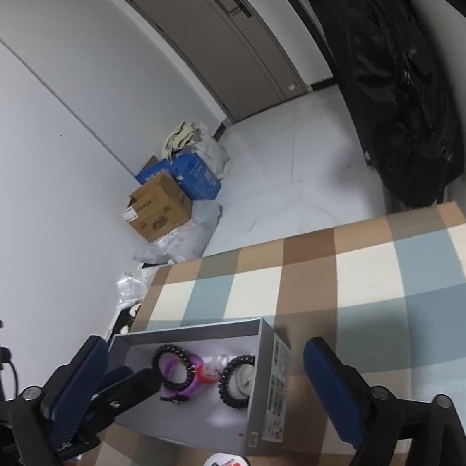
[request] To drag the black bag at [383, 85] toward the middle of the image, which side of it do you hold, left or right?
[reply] left
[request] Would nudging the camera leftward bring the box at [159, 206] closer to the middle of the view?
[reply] yes
